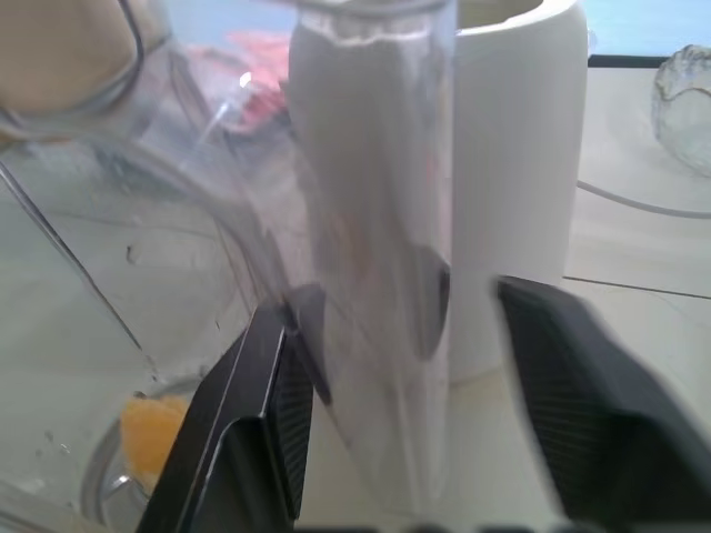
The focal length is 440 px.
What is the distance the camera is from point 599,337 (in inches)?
2.81

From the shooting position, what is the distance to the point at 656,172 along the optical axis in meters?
0.33

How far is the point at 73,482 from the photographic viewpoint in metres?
0.18

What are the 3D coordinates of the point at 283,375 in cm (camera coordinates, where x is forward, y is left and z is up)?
(6.8, 1.0, -1.7)

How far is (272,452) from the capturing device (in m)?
0.06

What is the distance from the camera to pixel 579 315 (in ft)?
0.25

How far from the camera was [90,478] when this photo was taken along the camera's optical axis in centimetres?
18.2

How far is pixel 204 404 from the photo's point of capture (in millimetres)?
63

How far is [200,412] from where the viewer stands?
0.06 meters

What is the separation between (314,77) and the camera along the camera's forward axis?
7.6 centimetres

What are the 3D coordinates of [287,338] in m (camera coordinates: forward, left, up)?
(0.072, 0.010, -0.012)

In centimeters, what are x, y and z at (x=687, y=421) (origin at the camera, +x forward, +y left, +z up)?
(6.1, -4.7, -2.2)

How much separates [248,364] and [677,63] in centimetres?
35.7
